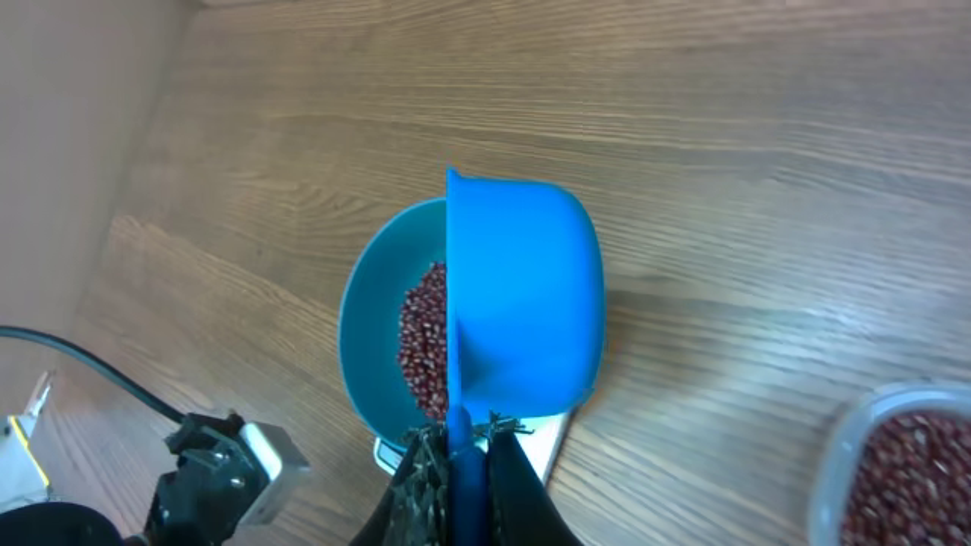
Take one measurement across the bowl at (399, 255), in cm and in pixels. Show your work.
True span ~ 15.1 cm
Edge pixels: (376, 433), (400, 213)
Span in the image = sqrt((400 - 376)**2 + (433 - 213)**2) = 221 px
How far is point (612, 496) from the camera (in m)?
0.337
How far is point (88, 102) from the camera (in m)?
0.795
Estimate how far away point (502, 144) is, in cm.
44.9
